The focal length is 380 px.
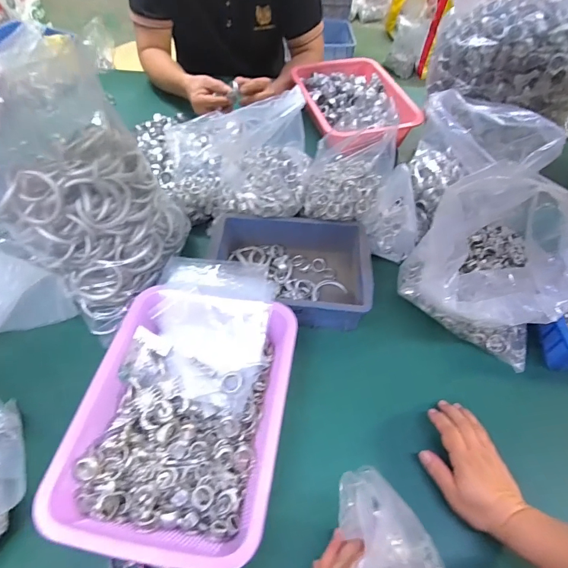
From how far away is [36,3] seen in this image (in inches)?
71.17

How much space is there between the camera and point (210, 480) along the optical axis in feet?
1.415

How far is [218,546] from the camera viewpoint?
389 millimetres

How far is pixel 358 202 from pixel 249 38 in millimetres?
640

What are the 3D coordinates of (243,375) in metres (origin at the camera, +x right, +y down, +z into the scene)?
(-0.054, 0.121, 0.498)

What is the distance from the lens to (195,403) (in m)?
0.474

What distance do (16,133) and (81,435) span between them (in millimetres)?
370

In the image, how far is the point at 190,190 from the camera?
686mm

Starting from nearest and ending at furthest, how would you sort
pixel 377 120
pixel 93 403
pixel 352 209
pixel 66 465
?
1. pixel 66 465
2. pixel 93 403
3. pixel 352 209
4. pixel 377 120

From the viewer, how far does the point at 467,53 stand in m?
0.656

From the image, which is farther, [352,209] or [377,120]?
[377,120]

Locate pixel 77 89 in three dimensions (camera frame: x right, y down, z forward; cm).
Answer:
(-27.9, -26.2, 51.2)

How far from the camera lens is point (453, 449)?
0.451 metres

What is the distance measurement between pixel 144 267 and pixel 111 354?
0.480ft

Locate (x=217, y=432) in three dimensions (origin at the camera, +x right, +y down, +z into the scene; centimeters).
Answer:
(-8.3, 18.5, 47.1)

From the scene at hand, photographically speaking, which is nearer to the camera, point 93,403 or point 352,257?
point 93,403

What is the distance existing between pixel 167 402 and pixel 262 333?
147mm

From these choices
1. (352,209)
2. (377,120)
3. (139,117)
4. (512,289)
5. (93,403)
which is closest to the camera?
(93,403)

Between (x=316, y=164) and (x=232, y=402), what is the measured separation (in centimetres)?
41.0

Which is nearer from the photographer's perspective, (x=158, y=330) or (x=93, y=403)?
(x=93, y=403)

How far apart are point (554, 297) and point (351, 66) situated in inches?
28.90

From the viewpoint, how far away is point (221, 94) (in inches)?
30.90

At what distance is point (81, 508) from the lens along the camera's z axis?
395 millimetres
